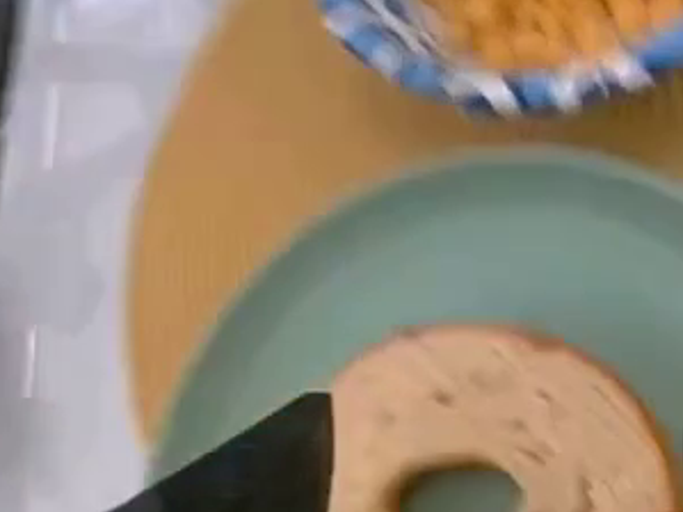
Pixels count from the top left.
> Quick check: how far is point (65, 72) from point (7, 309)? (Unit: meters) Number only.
0.134
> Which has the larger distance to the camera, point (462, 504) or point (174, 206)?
point (174, 206)
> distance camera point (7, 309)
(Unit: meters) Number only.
0.366
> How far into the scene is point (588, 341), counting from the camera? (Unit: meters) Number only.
0.192
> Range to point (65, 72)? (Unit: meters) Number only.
0.421
